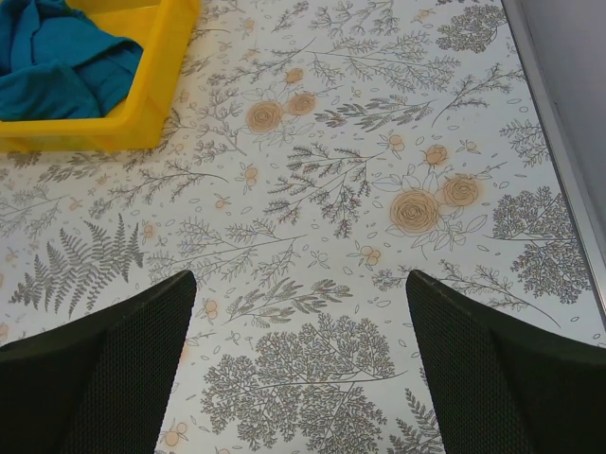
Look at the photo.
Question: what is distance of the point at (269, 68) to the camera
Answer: Around 40.2 cm.

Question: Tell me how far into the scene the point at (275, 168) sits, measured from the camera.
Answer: Approximately 35.5 cm.

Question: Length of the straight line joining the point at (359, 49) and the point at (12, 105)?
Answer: Roughly 36.6 cm in a straight line.

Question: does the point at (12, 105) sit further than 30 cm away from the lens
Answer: yes

